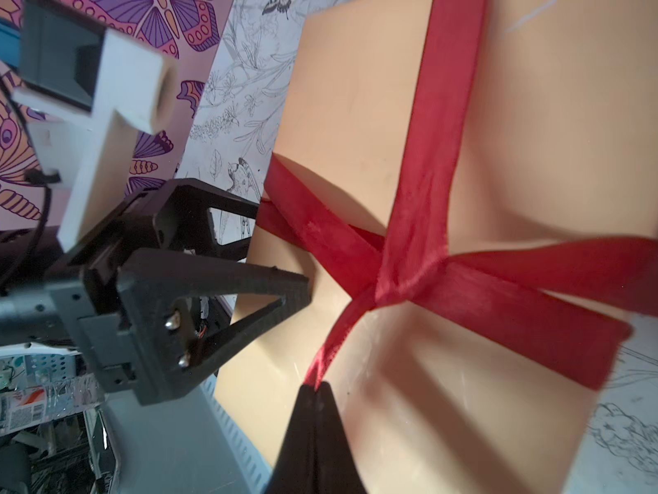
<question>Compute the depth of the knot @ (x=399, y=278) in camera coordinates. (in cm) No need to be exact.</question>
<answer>11 centimeters</answer>
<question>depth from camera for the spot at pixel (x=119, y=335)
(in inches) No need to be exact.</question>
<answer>4 inches</answer>
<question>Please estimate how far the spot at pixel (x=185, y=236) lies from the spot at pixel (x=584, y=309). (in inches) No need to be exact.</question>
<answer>8 inches</answer>
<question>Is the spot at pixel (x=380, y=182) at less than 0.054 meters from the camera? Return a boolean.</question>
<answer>false</answer>
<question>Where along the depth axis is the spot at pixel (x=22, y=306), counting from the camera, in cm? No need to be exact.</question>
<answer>12 centimeters</answer>
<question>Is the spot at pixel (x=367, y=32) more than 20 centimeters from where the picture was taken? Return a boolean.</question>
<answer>false</answer>
